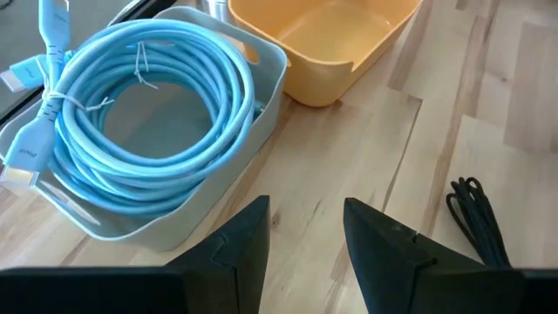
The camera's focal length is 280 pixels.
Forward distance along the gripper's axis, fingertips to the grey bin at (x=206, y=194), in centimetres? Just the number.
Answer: 10
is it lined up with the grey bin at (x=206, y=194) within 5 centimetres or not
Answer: No.
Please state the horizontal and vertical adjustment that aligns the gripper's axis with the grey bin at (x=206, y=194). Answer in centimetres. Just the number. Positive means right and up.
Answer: -7, -5
